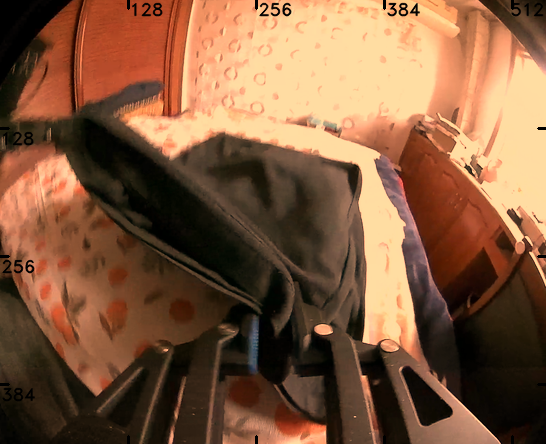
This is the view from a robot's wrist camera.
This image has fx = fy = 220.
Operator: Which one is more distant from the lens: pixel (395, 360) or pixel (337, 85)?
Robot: pixel (337, 85)
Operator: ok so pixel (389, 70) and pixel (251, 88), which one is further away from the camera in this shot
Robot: pixel (251, 88)
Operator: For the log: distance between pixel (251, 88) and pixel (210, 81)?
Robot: roughly 0.47 m
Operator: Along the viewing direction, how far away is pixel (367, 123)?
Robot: roughly 1.90 m
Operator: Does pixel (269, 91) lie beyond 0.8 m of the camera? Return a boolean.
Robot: true
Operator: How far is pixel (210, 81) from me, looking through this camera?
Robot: roughly 1.95 m
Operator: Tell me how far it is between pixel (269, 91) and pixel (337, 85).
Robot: roughly 0.66 m
